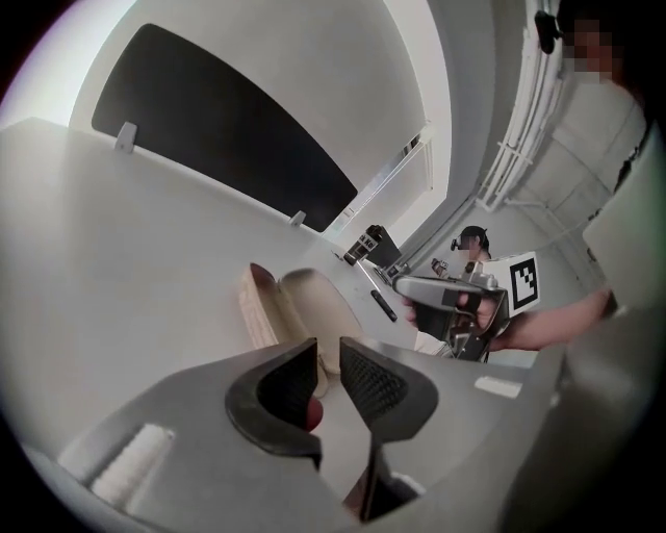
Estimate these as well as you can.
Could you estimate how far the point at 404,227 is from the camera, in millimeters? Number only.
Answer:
1554
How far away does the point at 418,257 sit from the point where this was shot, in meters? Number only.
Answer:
2.360
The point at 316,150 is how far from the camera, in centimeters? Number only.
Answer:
38.8
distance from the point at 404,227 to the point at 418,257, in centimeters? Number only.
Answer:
107.1
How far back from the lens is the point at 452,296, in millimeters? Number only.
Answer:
149
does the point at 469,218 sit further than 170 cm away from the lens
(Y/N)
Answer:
Y
